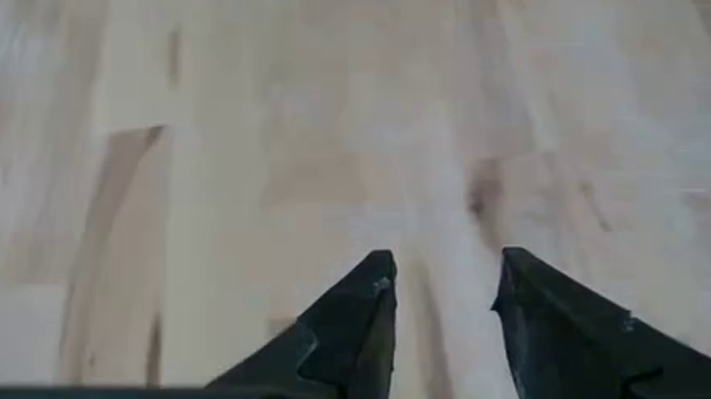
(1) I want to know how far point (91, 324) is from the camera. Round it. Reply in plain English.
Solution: About 0.23 metres from the camera.
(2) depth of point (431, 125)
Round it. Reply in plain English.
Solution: Depth: 0.24 metres.
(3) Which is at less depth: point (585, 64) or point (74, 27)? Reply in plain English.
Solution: Point (585, 64), I think.
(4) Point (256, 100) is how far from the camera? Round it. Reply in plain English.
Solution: 0.26 metres or so.
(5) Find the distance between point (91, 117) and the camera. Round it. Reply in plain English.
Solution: Roughly 0.27 metres.
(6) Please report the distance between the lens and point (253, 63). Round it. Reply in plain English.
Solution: About 0.27 metres from the camera.
